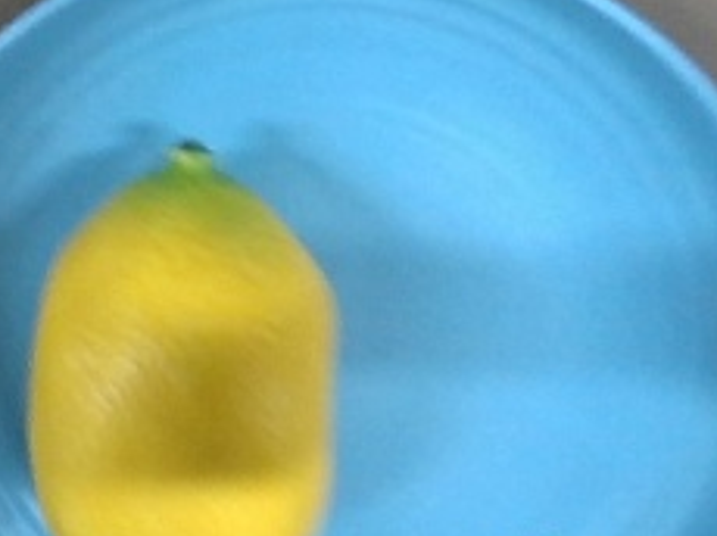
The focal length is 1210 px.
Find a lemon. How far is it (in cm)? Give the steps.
Position in the image: (185, 391)
Opposite edges: (33, 372), (332, 379)
Span in pixels = sqrt((332 - 33)^2 + (379 - 372)^2) = 299 px
Physical span: about 5.5 cm
Depth = focal length * physical span / span in pixels = 1210 * 5.5 / 299 = 22.3 cm
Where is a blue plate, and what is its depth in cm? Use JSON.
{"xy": [572, 278], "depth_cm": 25.0}
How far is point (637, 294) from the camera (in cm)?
24.7
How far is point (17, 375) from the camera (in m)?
0.26
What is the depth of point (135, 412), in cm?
21.0
